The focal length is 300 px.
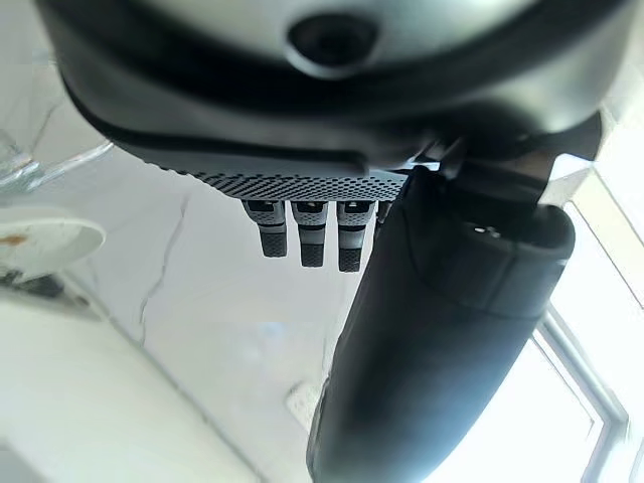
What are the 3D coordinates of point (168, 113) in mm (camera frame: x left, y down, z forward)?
(27, -23, 48)

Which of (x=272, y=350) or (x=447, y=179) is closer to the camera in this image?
(x=447, y=179)

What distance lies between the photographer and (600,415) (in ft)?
2.83

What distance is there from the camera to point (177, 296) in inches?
26.53

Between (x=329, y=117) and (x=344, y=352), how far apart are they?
60mm

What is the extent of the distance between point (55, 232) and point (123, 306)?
319mm

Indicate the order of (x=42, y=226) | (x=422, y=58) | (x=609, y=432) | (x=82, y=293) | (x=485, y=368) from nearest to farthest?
(x=422, y=58) < (x=485, y=368) < (x=42, y=226) < (x=82, y=293) < (x=609, y=432)

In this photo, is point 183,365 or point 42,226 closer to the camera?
point 42,226

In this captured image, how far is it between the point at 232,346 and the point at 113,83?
2.376 feet

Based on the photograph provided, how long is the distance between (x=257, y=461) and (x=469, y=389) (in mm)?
761

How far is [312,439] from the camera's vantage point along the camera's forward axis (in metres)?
0.11

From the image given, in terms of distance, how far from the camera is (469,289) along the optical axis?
0.06m

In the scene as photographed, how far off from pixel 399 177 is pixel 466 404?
6.2 cm

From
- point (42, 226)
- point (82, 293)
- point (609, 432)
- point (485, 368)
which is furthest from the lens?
point (609, 432)

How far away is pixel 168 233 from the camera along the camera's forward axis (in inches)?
27.30

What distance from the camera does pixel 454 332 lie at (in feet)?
0.21

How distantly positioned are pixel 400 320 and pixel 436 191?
0.096 ft

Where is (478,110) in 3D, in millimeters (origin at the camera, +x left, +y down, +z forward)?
(-23, -23, 49)

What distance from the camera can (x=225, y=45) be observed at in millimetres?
41

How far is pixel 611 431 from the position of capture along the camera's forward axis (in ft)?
2.68

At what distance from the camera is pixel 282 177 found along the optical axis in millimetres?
78

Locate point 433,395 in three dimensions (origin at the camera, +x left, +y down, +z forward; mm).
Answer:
(-22, 33, 71)

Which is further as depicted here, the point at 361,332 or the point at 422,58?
the point at 361,332
